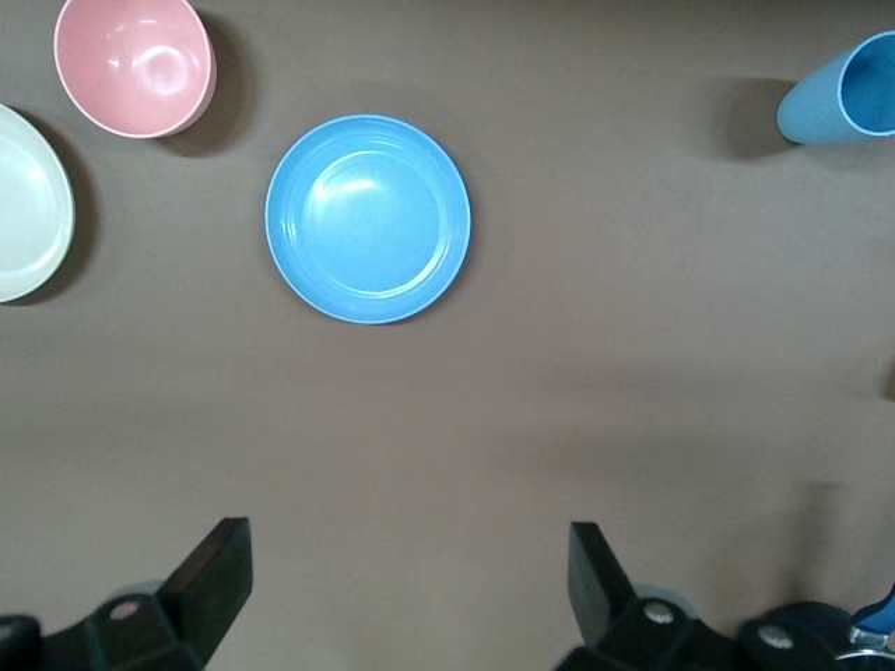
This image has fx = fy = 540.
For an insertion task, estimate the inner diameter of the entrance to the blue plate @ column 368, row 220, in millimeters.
185 millimetres
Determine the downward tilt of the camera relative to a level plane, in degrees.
80 deg
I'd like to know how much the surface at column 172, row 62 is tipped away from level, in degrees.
6 deg
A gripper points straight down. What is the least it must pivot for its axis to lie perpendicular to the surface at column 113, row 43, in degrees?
31 deg
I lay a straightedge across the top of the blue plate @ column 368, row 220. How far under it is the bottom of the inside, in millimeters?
13 millimetres
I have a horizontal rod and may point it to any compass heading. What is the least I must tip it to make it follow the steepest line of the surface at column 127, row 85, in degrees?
21 deg
